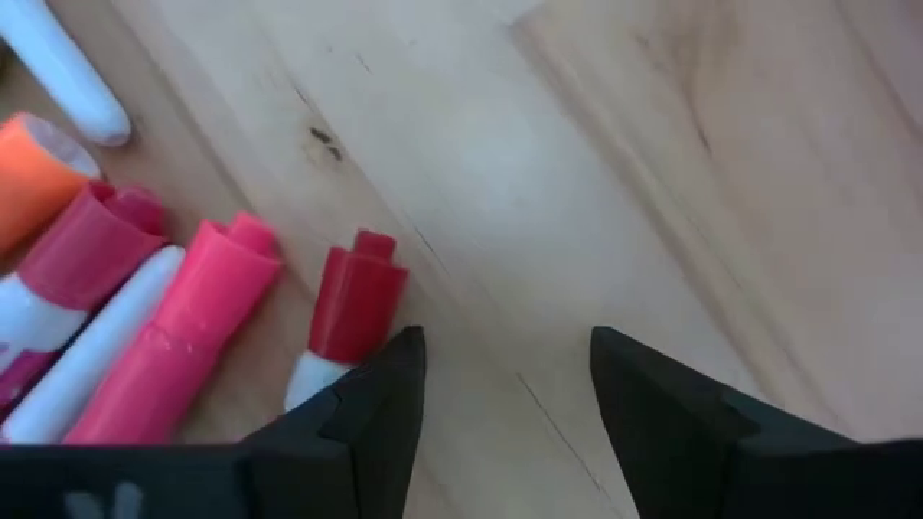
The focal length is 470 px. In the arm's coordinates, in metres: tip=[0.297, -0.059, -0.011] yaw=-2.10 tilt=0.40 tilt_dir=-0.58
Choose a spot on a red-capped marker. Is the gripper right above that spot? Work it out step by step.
Red-capped marker: pixel (343, 313)
Where the gripper would land: (506, 338)
Gap right in the image ≈ -0.036 m
Gap up in the image ≈ 0.008 m
Image right, in the arm's axes = (cos(yaw), sin(yaw)) = (cos(-2.10), sin(-2.10)) = (-0.505, -0.863)
Image up, in the arm's axes = (-sin(yaw), cos(yaw)) = (0.863, -0.505)
Move = gap right × image right + gap up × image up = -0.036 × (-0.505, -0.863) + 0.008 × (0.863, -0.505) = (0.025, 0.027) m
New position = tip + move = (0.297, -0.059) + (0.025, 0.027) = (0.322, -0.032) m
Length of the move = √(0.025² + 0.027²) = 0.037 m
Lined up (within 0.02 m)? 0.037 ≥ 0.02, so no
